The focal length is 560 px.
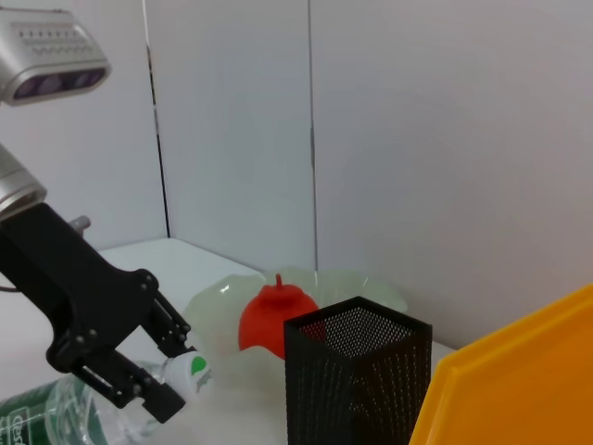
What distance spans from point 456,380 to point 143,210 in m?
0.80

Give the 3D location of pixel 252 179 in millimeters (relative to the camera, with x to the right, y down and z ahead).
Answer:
(-72, -63, 797)

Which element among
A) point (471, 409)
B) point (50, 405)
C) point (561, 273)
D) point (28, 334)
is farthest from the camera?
point (28, 334)

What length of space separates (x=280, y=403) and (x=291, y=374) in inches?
4.58

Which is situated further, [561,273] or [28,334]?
[28,334]

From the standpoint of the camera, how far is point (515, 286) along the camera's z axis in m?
0.51

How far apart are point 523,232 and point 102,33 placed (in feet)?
2.36

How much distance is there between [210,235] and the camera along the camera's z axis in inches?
36.35

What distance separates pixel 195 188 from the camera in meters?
0.93

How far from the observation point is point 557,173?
46.4 centimetres

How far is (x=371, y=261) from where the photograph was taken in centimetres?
64.9

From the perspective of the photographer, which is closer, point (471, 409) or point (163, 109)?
point (471, 409)

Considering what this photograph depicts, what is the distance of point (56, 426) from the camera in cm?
36.7

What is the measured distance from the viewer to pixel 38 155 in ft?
2.88

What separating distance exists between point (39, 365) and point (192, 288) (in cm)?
23.5

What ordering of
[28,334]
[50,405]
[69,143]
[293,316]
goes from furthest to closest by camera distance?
[69,143], [28,334], [293,316], [50,405]

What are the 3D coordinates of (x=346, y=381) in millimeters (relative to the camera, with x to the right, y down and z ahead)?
(26, 94, 335)

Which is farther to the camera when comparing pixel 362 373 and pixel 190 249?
pixel 190 249

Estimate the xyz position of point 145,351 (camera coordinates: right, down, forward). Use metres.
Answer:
(-0.165, 0.135, 0.593)

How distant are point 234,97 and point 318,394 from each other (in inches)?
20.59

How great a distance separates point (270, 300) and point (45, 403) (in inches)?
8.86

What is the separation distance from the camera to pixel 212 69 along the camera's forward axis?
814 mm

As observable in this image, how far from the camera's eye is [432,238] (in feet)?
1.89
